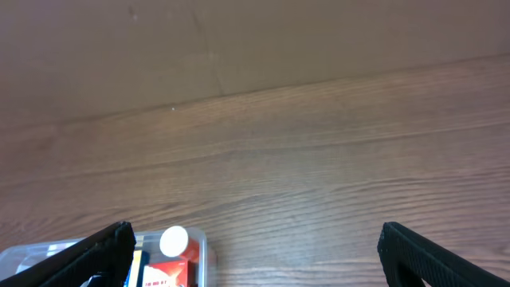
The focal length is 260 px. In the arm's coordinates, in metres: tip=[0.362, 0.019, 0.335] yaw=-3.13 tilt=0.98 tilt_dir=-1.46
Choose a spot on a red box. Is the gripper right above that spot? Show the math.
Red box: pixel (167, 274)
Where the gripper would land: (286, 284)
Offset right in the picture ≈ -0.177 m
Offset up in the picture ≈ 0.011 m
Picture right, in the arm's axes = (cos(yaw), sin(yaw)) = (cos(-3.13), sin(-3.13)) = (-1.000, -0.012)
Picture up, in the arm's axes = (-sin(yaw), cos(yaw)) = (0.012, -1.000)
Move = offset right · picture right + offset up · picture up = -0.177 · (-1.000, -0.012) + 0.011 · (0.012, -1.000) = (0.177, -0.009) m
Target = tip + move = (0.362, 0.019) + (0.177, -0.009) = (0.539, 0.010) m
Length of the move = √(0.177² + (-0.009)²) = 0.177 m
Lined up (within 0.02 m)? 0.177 ≥ 0.02, so no
